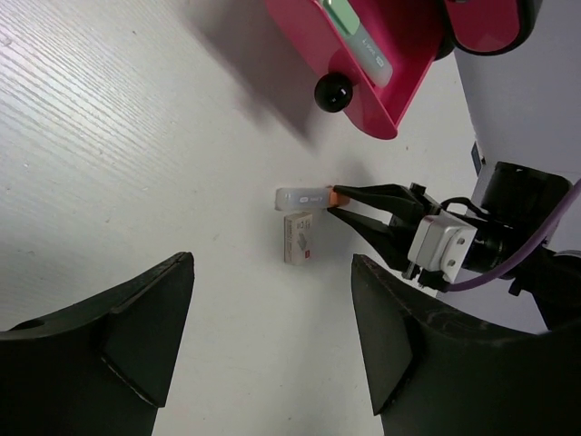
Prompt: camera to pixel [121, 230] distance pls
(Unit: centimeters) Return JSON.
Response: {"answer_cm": 26.3}

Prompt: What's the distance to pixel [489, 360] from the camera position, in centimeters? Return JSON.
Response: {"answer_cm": 4.8}

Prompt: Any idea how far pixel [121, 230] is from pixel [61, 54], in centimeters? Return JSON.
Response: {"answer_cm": 12.0}

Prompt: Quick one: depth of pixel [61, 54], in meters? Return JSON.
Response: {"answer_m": 0.216}

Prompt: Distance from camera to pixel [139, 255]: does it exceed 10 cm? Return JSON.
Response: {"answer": true}

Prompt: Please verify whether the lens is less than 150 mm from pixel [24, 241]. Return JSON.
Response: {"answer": false}

